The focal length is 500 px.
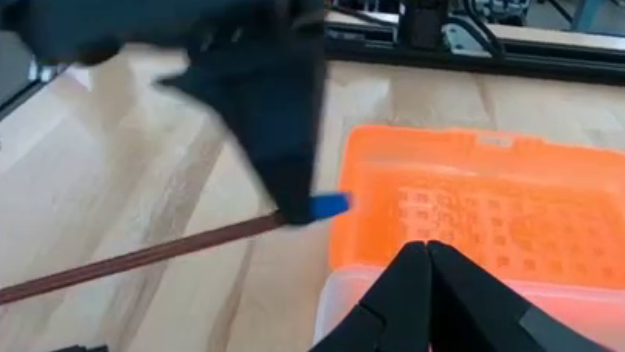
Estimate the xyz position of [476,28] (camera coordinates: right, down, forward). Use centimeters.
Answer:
(18.5, -16.6, 54.4)

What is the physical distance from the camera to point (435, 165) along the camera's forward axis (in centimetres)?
37.6

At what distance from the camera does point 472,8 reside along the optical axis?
20.90 inches

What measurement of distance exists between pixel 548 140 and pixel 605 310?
224mm

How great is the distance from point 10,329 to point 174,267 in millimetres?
82

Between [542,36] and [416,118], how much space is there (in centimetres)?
31.4

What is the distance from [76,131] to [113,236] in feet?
0.46

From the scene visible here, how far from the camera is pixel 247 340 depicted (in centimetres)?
26.3

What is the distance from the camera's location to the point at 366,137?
36.8 cm

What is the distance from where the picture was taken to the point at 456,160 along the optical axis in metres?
0.37

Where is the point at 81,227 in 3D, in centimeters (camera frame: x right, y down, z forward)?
(-14.2, 3.2, 33.1)

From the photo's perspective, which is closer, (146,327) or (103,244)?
(146,327)

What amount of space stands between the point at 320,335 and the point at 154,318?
0.300ft

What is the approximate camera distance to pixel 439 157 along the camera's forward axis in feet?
1.22

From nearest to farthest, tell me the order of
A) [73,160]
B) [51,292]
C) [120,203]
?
[51,292], [120,203], [73,160]

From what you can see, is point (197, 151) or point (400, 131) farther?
point (197, 151)

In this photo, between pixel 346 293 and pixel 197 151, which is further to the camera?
pixel 197 151

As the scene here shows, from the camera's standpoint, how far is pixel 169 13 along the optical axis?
12.2 cm

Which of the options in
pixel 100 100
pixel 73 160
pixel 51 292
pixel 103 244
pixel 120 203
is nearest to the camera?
pixel 51 292

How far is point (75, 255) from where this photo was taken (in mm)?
311

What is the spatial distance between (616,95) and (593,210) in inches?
9.65

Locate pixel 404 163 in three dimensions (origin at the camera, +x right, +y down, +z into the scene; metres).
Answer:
(0.071, -0.010, 0.378)

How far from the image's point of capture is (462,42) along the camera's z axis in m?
0.55
